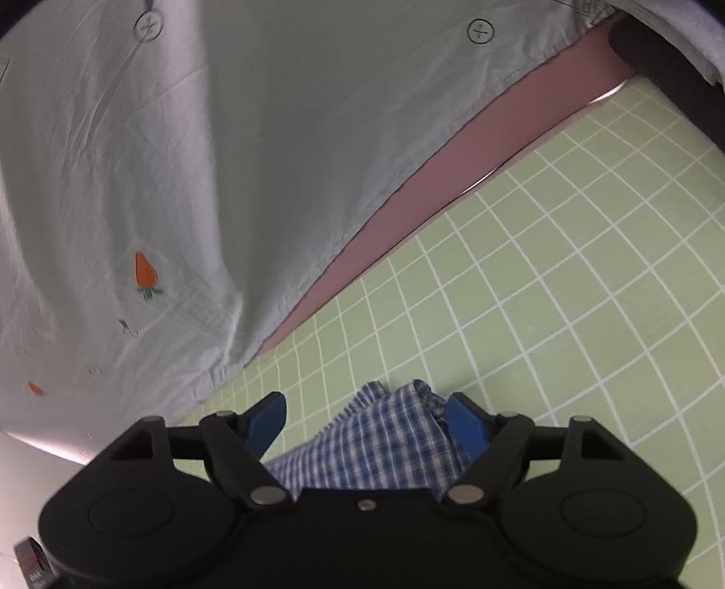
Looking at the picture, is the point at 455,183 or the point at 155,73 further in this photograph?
the point at 455,183

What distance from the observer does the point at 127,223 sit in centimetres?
27.0

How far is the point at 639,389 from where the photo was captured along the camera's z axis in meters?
0.154

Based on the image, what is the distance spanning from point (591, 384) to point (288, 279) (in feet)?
1.081

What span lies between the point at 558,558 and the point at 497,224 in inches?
11.20

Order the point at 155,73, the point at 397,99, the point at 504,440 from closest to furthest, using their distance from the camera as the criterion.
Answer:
the point at 504,440 < the point at 155,73 < the point at 397,99

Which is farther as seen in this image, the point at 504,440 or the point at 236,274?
the point at 236,274

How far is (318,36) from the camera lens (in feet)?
0.659

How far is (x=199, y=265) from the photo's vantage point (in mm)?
339

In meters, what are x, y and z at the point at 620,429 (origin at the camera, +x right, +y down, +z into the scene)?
(0.155, 0.072, 0.155)

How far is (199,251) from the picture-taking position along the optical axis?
32.4cm

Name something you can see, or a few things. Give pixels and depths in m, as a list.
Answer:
- pink strip [434, 194]: 0.326 m

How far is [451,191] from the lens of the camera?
32.2 centimetres

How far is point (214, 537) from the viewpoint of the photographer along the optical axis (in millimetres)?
41

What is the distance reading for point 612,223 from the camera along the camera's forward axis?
20.3 centimetres

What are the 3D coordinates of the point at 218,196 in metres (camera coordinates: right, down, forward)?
(-0.138, -0.106, 0.272)

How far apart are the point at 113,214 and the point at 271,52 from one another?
21.7cm
